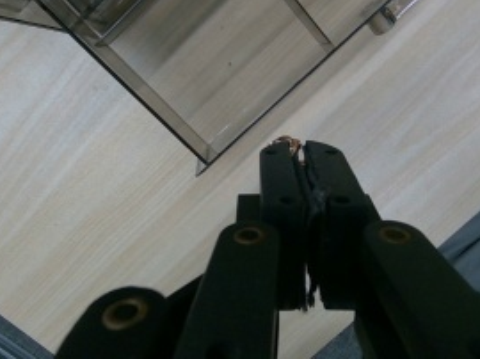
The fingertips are 101 mm off the work surface.
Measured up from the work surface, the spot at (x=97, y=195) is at 0 mm.
